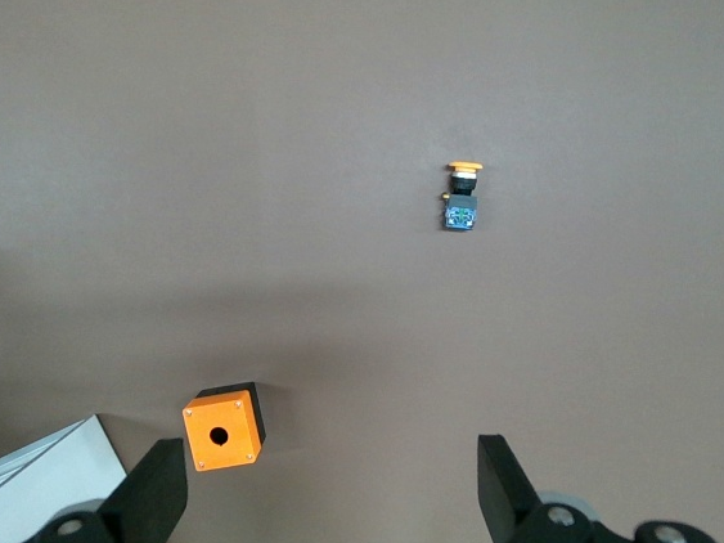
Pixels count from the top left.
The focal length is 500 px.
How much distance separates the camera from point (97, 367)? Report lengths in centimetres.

The camera is 63.5 centimetres from point (97, 367).

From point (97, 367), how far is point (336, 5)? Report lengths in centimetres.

It's about 53.4 centimetres.

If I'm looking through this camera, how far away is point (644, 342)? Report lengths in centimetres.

61.6 centimetres, roughly.

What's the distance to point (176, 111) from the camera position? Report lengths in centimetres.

Approximately 59.1 centimetres.

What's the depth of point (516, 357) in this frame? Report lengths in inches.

Depth: 24.5 inches.

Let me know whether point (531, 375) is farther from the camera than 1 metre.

No

